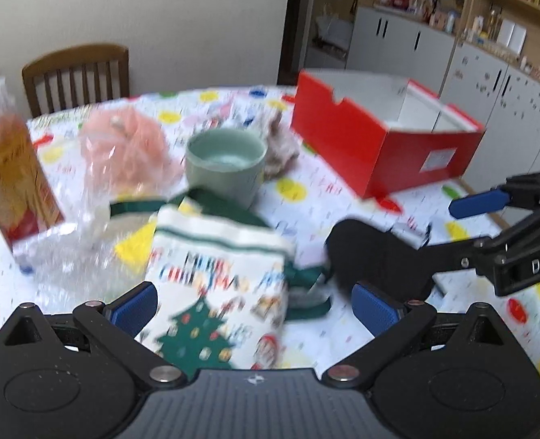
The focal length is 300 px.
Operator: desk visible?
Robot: yes
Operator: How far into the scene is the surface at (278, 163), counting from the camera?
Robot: 0.384 m
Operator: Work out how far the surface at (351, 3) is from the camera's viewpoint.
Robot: 2.360 m
